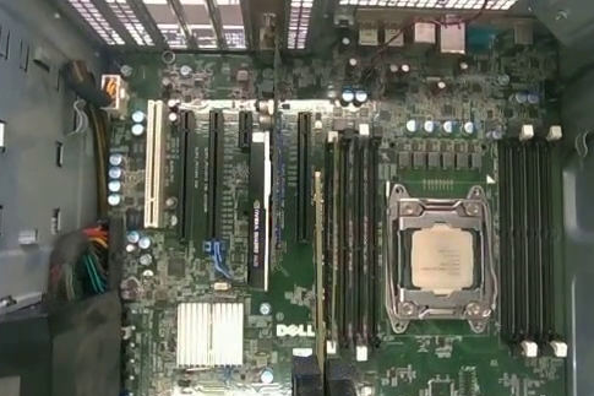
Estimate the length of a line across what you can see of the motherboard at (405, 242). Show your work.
Actual size ≈ 30.5 cm
Endpoints: (123, 251), (560, 238)
Size in pixels = √((560 - 123)² + (251 - 238)²) = 437 px
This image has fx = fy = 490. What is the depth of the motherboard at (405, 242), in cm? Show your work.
Distance from the camera = focal length · actual size / size in pixels = 490 · 30.5 / 437 = 34.2 cm
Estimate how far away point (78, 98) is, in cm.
30.1
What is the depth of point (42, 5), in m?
0.25
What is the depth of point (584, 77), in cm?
32.2
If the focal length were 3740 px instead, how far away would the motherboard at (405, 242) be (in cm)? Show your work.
Distance from the camera = focal length · actual size / size in pixels = 3740 · 30.5 / 437 = 261.0 cm
